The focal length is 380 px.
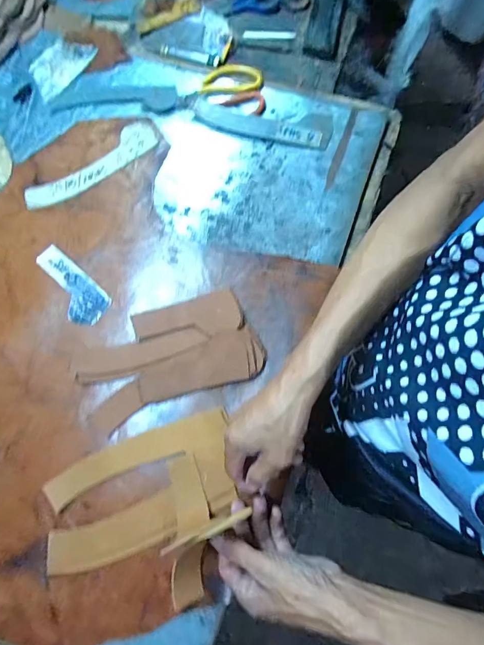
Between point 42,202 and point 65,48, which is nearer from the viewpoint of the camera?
point 42,202

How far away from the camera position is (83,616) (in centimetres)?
38.8

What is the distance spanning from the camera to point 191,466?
432 millimetres

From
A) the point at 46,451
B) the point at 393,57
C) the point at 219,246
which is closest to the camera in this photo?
the point at 46,451

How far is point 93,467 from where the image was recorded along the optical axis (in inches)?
16.98

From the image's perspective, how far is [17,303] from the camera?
489 millimetres

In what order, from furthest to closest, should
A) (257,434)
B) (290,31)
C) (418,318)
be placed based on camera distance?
(290,31)
(257,434)
(418,318)

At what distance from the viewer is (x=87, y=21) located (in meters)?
0.646

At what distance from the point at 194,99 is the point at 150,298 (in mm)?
318

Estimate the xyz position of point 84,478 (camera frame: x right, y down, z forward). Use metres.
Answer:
(-0.178, 0.176, 0.427)

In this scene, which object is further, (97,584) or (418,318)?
(97,584)

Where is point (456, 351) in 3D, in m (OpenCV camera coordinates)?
(0.144, 0.019, 0.258)

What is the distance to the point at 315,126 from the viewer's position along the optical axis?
54.8cm

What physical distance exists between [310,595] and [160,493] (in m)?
0.187

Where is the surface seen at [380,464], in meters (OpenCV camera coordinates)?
(0.136, 0.139, 0.376)

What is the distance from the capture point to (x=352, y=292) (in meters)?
0.346

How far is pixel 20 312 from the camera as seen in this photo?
0.485 metres

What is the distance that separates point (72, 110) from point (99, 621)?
66.9cm

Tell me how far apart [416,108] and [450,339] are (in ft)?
5.603

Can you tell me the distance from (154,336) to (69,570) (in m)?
0.268

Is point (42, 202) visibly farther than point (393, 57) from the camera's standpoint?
No

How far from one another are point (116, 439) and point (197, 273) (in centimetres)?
22.7

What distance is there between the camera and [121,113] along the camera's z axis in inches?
22.78
